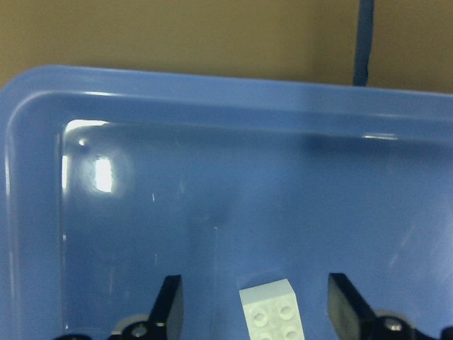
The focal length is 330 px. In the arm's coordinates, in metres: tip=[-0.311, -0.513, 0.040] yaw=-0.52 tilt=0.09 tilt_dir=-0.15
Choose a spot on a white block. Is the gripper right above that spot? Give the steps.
White block: at (270, 304)
Spot straight below the gripper: (242, 257)
Offset right in the picture ≈ 0.013 m
Offset up in the picture ≈ -0.023 m
Picture right, in the arm's axes = (cos(yaw), sin(yaw)) = (cos(-0.52), sin(-0.52)) = (0.868, -0.497)
Picture up, in the arm's axes = (-sin(yaw), cos(yaw)) = (0.497, 0.868)
Move = offset right × picture right + offset up × picture up = 0.013 × (0.868, -0.497) + (-0.023) × (0.497, 0.868) = (0.000, -0.026) m
New position = tip + move = (-0.311, -0.513) + (0.000, -0.026) = (-0.311, -0.539) m
Length of the move = √(0.000² + (-0.026)²) = 0.026 m
Lined up (within 0.02 m)? 0.026 ≥ 0.02, so no
